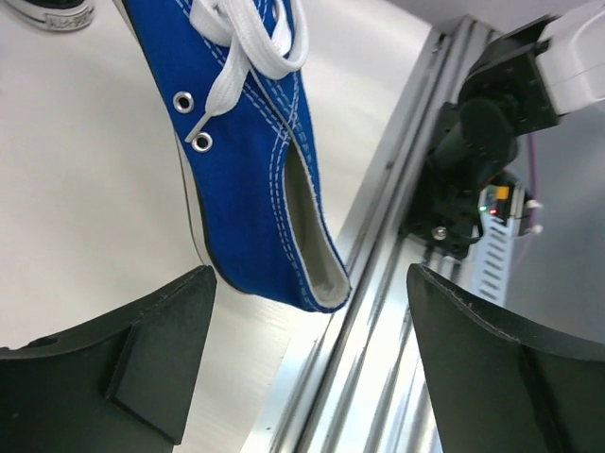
- side-to-side offset of the blue shoe @ column 225, row 58 from fingertips
- left by 1.3 inches
- Relative to my gripper, is the black shoe @ column 63, row 21 on the left or the right?
- left
- How far does the hand need to go straight ahead to be even with the blue shoe @ column 225, row 58?
- 2.3 inches
